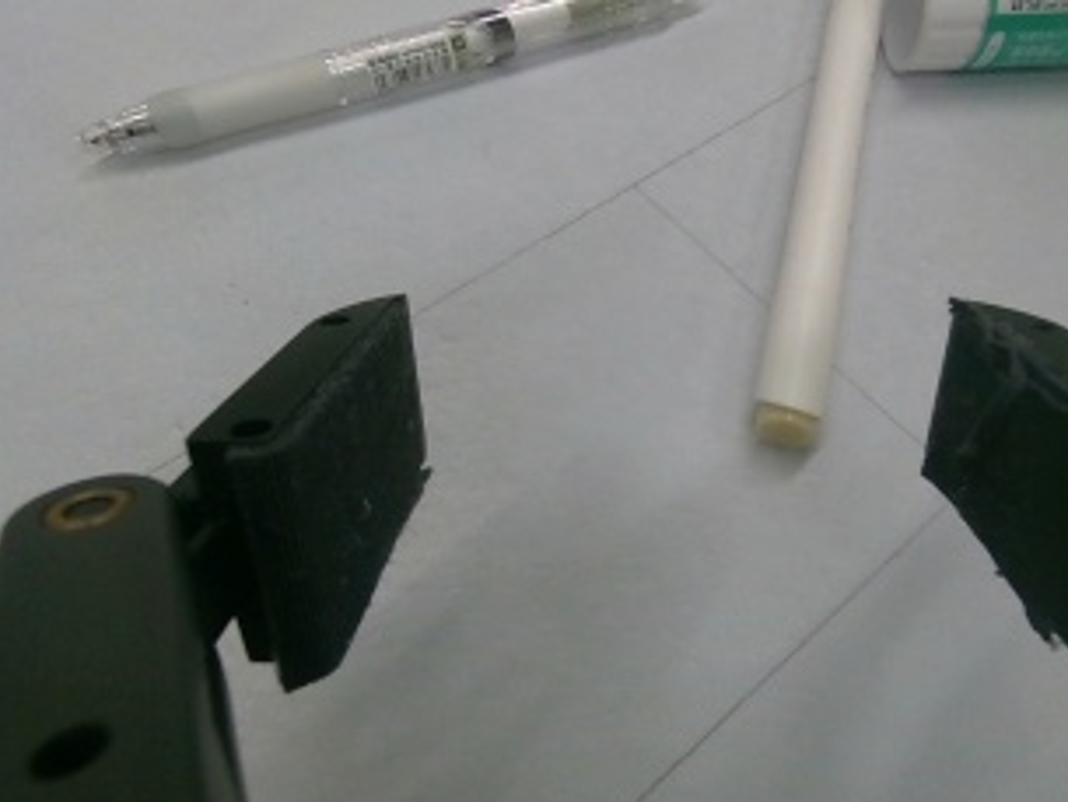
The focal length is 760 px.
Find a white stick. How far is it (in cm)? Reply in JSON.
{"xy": [814, 225], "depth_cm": 15.8}
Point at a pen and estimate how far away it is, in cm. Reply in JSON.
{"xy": [393, 64], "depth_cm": 17.3}
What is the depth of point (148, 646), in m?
0.056
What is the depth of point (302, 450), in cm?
7.4
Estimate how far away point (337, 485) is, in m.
0.082
